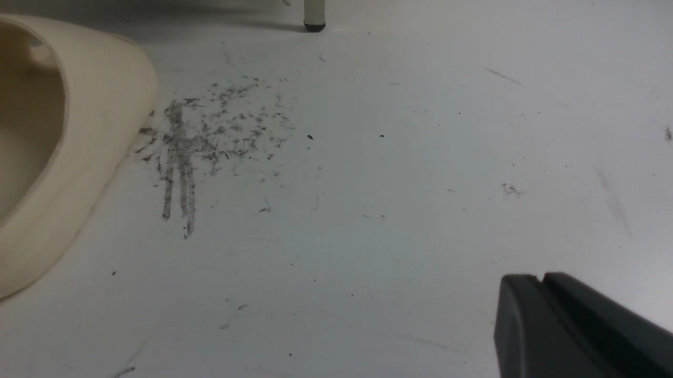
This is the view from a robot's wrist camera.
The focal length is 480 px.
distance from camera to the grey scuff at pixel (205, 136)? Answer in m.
Around 0.356 m

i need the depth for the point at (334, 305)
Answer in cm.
Around 25.6 cm

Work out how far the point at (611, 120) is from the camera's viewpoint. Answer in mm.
Around 386 mm

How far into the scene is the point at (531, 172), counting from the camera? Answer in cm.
Around 33.7 cm

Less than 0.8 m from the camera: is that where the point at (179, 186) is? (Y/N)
Y

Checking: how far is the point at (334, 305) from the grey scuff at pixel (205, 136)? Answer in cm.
Around 17.5 cm

